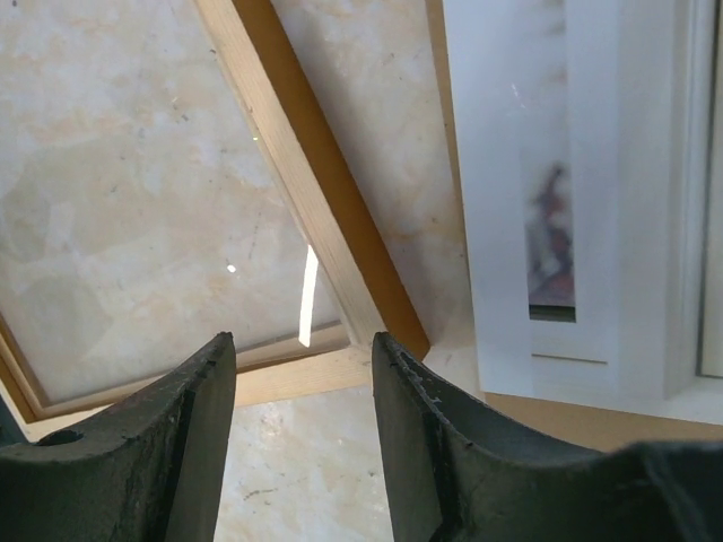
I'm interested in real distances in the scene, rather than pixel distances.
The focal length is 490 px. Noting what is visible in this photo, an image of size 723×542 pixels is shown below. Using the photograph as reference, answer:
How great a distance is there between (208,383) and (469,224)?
86mm

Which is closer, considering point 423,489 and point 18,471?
point 18,471

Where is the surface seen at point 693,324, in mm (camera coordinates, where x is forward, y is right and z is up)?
(130, 83, -14)

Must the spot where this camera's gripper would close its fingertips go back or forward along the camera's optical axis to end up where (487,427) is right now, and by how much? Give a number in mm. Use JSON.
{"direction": "back", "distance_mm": 67}

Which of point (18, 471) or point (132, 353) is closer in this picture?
point (18, 471)

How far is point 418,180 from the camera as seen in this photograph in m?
0.153

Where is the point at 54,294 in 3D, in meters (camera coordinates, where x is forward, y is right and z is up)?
(0.285, -0.190, -0.014)

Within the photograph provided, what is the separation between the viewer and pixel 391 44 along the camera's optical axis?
14.3cm

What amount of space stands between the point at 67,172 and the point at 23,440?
29.1cm

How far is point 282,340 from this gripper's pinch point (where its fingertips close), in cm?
6.0

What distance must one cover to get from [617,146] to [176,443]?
0.387 ft

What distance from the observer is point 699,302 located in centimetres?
12.7

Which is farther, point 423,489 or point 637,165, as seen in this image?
point 637,165

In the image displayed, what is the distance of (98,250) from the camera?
9.70 inches

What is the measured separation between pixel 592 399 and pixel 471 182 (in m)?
0.073

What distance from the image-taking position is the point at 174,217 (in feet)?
0.692

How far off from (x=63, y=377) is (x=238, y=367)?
7.35 inches

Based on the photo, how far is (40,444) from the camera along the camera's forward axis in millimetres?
62

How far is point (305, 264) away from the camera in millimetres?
186

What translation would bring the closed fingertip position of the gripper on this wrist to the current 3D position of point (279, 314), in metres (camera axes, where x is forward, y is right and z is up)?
(0.053, -0.017, 0.003)

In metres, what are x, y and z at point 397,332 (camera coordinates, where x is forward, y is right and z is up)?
(0.157, 0.011, -0.020)

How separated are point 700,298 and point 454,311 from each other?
2.53 inches

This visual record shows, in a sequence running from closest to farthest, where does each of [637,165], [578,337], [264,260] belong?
[637,165] < [578,337] < [264,260]

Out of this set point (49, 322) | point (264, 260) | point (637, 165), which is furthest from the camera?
point (49, 322)

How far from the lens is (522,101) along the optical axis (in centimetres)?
12.9

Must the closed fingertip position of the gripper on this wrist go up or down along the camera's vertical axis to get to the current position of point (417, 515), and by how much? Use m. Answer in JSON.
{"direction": "down", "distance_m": 0.023}

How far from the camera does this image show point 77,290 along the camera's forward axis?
27.1 cm
